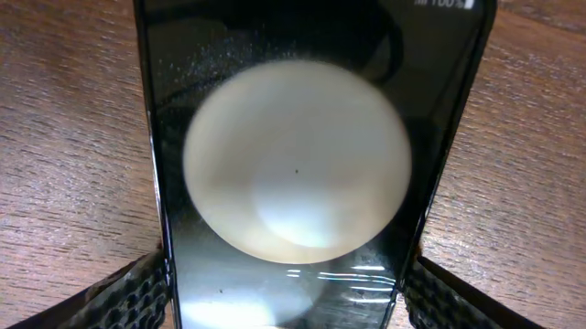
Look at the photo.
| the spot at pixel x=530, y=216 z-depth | 9 cm |
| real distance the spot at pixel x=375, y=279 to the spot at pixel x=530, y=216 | 5 cm |
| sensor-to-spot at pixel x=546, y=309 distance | 10 cm |
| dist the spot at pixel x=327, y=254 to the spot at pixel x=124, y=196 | 6 cm |
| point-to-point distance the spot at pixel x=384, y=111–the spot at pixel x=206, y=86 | 4 cm |
